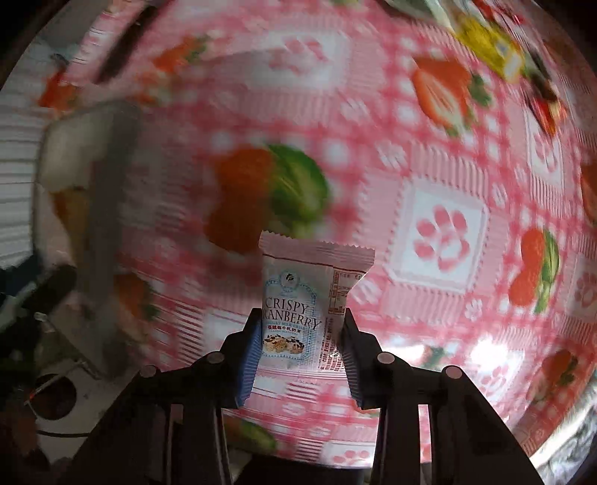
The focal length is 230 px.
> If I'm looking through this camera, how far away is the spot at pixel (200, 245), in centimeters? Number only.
16
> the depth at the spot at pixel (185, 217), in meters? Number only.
0.15
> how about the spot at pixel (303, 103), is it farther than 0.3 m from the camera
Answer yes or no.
No
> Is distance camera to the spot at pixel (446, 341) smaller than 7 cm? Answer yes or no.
No
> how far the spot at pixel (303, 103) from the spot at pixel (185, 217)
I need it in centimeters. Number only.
12
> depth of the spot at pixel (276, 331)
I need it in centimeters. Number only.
11
